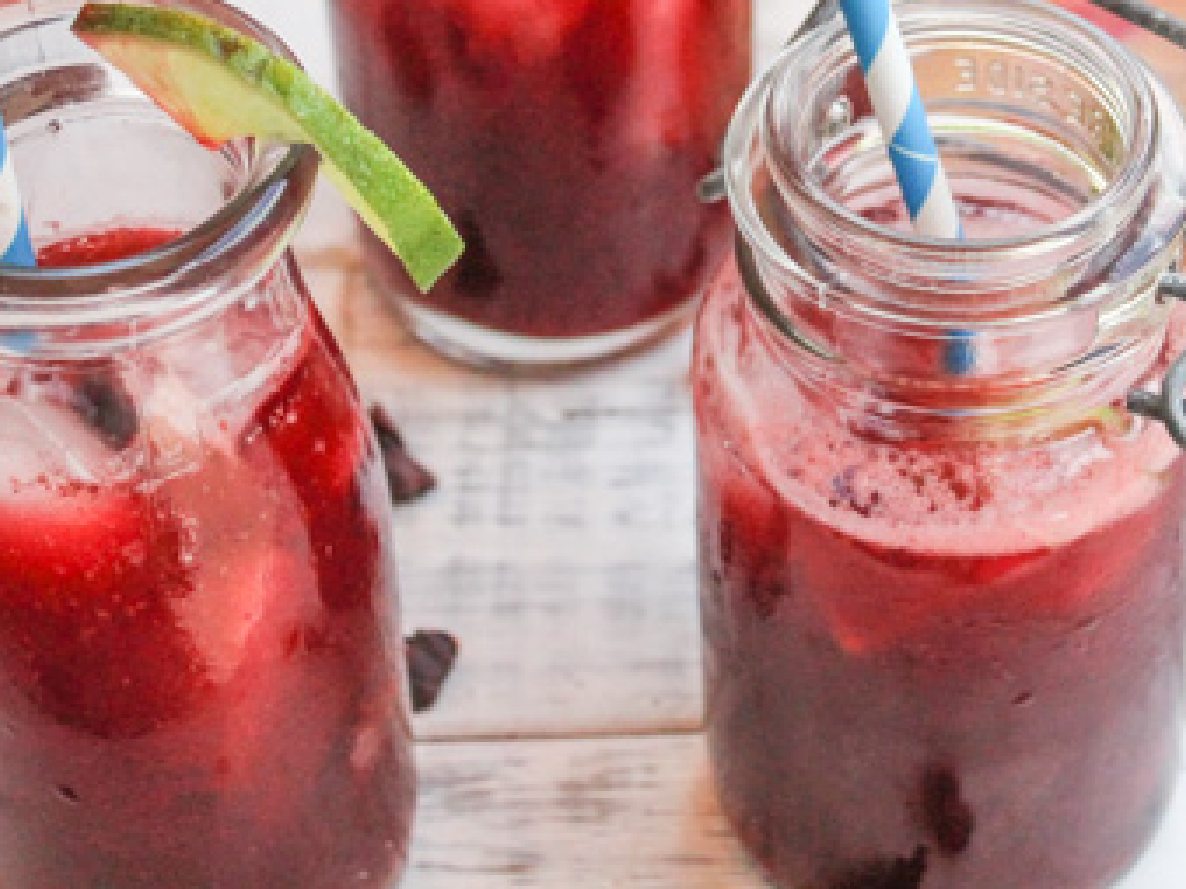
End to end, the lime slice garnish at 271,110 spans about six centimetres.
